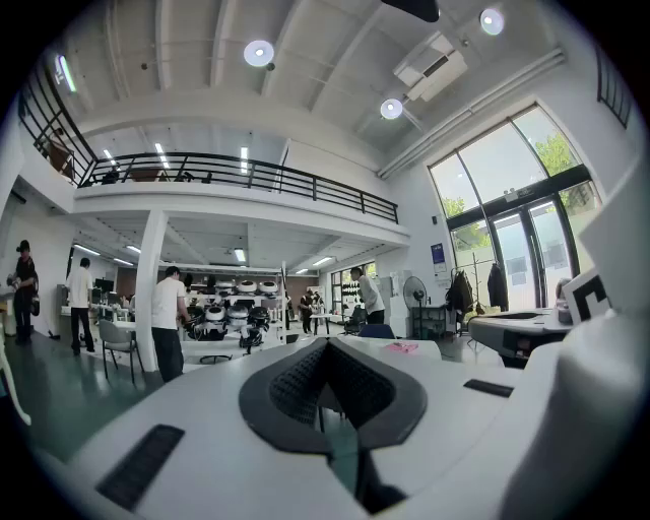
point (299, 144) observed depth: 341 cm.
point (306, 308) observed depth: 511 cm.
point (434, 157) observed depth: 324 cm.
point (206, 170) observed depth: 219 cm.
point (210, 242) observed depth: 366 cm.
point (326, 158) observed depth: 369 cm.
